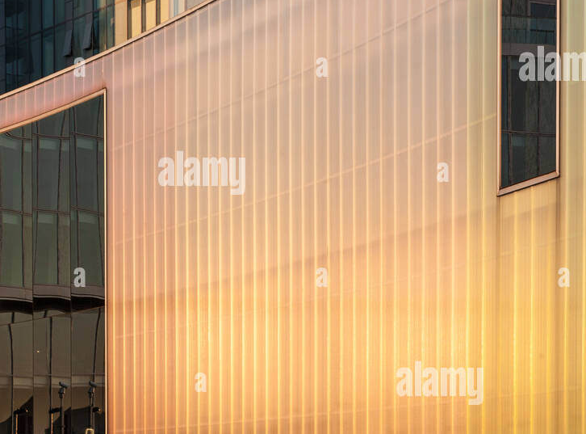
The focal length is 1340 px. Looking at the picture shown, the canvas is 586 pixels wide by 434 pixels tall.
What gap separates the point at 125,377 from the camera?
28.4 metres

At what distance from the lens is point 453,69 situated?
19.6 meters

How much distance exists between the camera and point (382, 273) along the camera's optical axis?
21195mm

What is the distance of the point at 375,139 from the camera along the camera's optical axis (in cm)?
2140

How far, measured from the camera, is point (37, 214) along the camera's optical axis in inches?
1246

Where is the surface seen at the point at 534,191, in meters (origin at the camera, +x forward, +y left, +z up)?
(17.91, -3.17, 0.33)

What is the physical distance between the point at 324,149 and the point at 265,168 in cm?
190

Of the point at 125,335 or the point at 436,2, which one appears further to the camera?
the point at 125,335

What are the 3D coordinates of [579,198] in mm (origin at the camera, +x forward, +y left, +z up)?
(17015, -3562, 232)

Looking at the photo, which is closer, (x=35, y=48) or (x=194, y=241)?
(x=194, y=241)

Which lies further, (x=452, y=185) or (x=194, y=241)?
(x=194, y=241)

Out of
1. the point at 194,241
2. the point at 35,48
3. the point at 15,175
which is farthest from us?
the point at 35,48

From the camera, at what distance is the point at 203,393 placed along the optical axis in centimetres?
2588

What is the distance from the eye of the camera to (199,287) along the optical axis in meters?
26.3

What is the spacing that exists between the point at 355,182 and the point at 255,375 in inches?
181

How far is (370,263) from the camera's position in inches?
845

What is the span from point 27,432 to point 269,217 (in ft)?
34.5

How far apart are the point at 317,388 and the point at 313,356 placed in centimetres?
55

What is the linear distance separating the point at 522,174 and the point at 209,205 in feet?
29.7

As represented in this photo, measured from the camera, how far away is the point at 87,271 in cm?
2982

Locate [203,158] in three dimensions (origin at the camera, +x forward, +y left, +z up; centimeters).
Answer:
(2611, 175, 113)

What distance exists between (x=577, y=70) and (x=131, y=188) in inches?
525

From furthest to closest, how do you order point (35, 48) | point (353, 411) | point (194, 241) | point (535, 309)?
point (35, 48) → point (194, 241) → point (353, 411) → point (535, 309)
